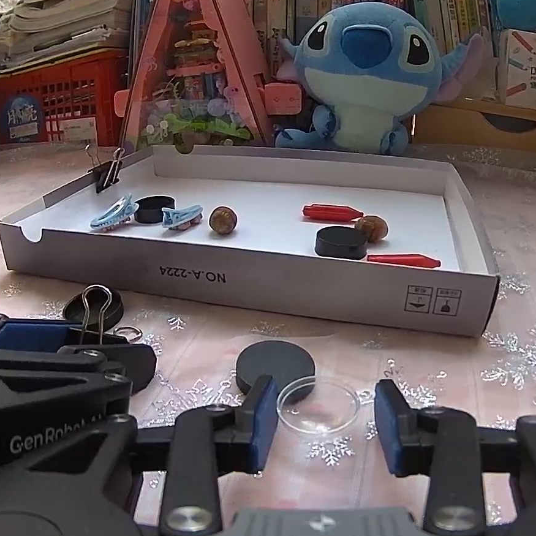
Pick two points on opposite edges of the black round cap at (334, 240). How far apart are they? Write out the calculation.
Actual size ≈ 3.2 cm
Edge pixels: (315, 239), (367, 244)
Size in pixels = √((367 − 315)² + (244 − 239)²) = 52 px
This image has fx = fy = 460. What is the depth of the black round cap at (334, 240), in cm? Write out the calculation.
Depth = focal length × actual size ÷ size in pixels = 460 × 3.2 ÷ 52 = 28.3 cm
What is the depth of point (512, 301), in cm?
25.1
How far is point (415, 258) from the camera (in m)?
0.269
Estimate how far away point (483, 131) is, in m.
0.490
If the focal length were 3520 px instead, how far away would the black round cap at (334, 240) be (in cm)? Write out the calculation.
Depth = focal length × actual size ÷ size in pixels = 3520 × 3.2 ÷ 52 = 216.6 cm
